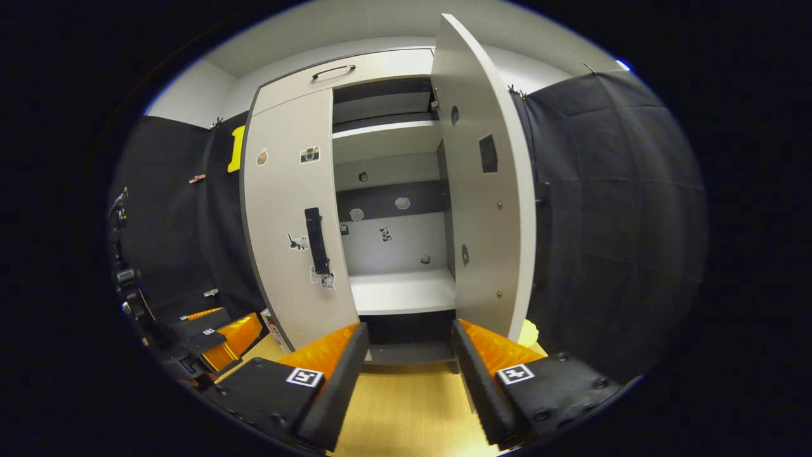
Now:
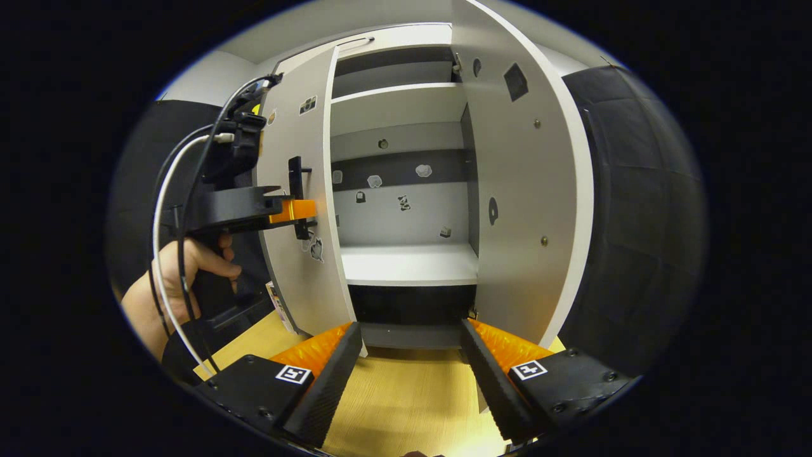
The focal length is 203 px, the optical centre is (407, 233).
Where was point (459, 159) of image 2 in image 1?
[435, 191]
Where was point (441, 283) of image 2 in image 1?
[424, 310]
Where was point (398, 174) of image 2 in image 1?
[378, 207]
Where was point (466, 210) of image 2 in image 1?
[443, 237]
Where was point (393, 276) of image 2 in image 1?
[382, 305]
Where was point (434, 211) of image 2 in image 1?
[414, 241]
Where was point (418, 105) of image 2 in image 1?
[396, 142]
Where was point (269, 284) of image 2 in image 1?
[264, 313]
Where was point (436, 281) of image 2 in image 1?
[419, 308]
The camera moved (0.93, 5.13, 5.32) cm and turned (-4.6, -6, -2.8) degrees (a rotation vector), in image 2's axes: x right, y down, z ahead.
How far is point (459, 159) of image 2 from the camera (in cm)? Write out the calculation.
Match in image 1: (435, 191)
Lens distortion: too large to triangulate
Depth by eye ~ 56.3 cm
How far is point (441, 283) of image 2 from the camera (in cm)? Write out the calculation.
Match in image 1: (424, 310)
Lens distortion: too large to triangulate
Depth by eye ~ 37.4 cm
